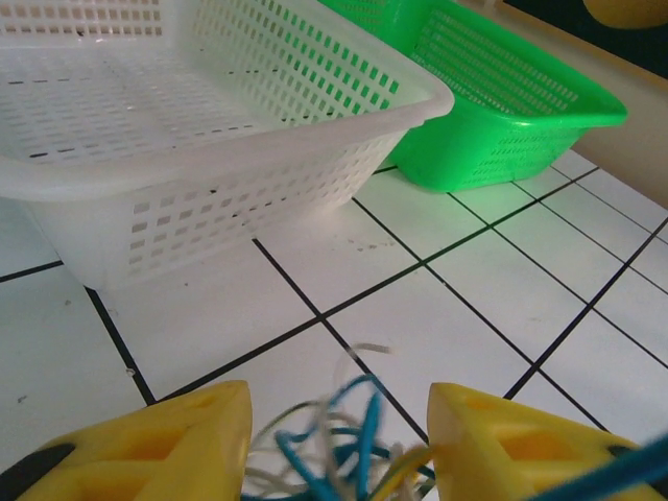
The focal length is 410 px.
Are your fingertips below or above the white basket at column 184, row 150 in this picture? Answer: Below
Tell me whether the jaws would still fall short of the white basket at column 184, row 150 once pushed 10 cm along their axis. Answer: No
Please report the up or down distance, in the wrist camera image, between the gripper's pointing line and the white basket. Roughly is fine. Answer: Up: 4 cm
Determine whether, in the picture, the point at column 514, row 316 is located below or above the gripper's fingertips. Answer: Above
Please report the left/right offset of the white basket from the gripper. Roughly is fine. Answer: Left: 5 cm
